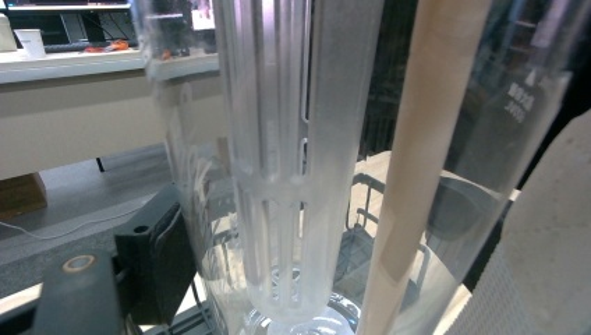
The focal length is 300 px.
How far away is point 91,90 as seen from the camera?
1234 millimetres

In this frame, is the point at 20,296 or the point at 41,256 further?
the point at 41,256

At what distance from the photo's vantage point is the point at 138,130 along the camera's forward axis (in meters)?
1.43

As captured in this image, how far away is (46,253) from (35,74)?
712 mm

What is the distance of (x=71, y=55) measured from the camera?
47.26 inches

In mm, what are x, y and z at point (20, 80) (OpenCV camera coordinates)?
(-987, -314, 1077)

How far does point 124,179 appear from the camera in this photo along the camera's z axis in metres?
1.79

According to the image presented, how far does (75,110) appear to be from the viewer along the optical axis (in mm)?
1239

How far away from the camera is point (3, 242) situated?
1.30 meters

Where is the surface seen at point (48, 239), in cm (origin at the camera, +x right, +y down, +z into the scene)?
(-108.9, 31.4, 132.0)

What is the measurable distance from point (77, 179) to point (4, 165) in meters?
0.63

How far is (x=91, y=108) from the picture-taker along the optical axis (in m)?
1.27

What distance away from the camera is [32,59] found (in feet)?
3.65

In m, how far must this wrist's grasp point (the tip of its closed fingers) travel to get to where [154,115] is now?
1.51

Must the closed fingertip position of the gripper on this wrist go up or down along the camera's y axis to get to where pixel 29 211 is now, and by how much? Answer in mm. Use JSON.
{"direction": "down", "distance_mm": 210}

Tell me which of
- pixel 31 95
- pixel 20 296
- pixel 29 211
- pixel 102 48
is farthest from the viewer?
pixel 29 211

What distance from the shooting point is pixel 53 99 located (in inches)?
46.34

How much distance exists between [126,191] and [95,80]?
0.67m

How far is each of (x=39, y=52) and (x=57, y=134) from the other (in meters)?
0.32

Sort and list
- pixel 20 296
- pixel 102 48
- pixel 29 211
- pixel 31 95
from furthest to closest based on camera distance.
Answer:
pixel 29 211 → pixel 102 48 → pixel 31 95 → pixel 20 296

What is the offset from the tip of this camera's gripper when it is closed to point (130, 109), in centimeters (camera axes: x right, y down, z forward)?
(-75.7, -27.1, 124.7)

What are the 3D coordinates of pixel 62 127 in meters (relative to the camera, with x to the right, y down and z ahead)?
(-0.964, -0.166, 1.237)

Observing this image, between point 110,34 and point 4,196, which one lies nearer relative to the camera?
point 4,196

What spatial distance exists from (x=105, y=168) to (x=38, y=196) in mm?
425

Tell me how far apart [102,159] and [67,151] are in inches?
30.78

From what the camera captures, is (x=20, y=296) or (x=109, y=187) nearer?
(x=20, y=296)
